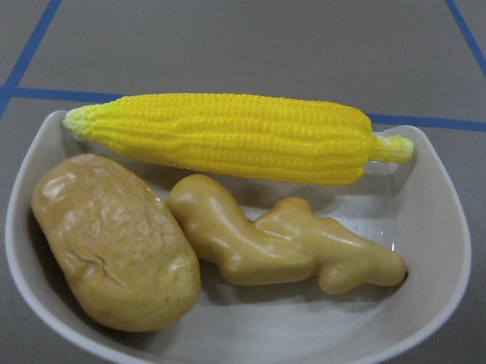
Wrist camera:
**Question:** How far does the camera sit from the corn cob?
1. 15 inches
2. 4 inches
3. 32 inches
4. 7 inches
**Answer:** 4

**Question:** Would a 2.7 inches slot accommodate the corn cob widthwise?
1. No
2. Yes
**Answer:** 2

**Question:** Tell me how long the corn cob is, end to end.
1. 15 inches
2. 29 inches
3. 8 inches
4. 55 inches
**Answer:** 3

